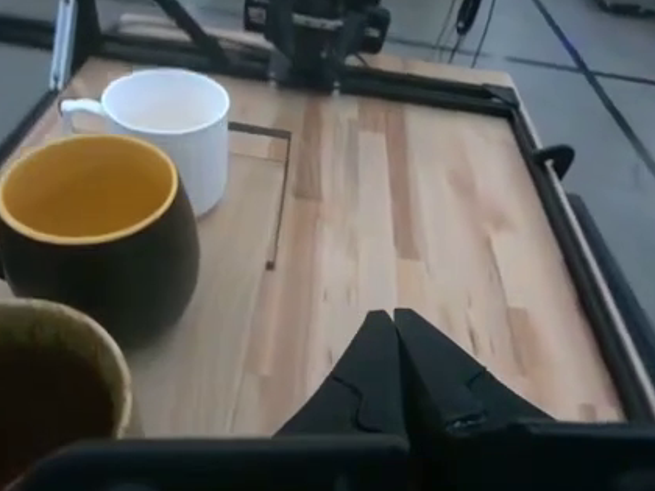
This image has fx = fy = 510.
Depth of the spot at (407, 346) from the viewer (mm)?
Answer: It's about 85 mm away.
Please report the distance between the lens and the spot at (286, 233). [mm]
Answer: That's 620 mm.
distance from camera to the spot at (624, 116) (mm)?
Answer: The spot at (624, 116) sits about 3044 mm away.
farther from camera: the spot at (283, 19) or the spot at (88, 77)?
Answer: The spot at (88, 77) is the farther one.
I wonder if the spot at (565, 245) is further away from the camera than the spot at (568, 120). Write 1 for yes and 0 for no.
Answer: 0
